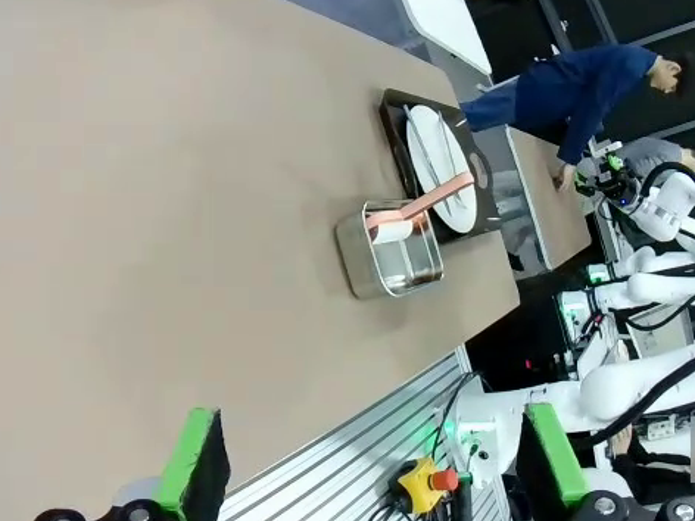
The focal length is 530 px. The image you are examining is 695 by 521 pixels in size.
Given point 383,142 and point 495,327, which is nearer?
point 383,142

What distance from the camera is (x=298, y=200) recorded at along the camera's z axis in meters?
0.65

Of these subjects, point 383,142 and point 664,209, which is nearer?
point 383,142

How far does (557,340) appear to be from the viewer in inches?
77.79

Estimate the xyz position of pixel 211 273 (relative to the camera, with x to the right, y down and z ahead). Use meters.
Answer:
(-0.132, 0.012, 0.509)

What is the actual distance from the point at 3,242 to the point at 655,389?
0.97 metres

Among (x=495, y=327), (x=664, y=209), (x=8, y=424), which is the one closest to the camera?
(x=8, y=424)

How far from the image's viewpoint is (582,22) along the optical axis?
4319 millimetres

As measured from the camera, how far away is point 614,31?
4.07 m

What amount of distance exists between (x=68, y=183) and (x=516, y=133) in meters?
2.00

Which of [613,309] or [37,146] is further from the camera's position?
[613,309]

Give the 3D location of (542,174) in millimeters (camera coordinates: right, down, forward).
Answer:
(865, -387, 2257)

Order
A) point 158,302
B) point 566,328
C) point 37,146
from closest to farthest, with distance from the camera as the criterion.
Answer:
point 37,146 → point 158,302 → point 566,328

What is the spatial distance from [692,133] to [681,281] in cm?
292.6

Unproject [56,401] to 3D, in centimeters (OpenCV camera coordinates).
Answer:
(-21.8, 10.3, 35.0)

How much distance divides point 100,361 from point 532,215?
1.87m

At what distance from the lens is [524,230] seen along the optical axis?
6.873ft

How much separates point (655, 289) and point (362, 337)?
5.371 ft

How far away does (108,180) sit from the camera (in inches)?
17.28

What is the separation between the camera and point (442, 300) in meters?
0.89

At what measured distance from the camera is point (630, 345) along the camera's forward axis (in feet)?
9.05

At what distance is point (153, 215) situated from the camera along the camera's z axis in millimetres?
472

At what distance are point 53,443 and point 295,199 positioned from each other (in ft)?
1.32
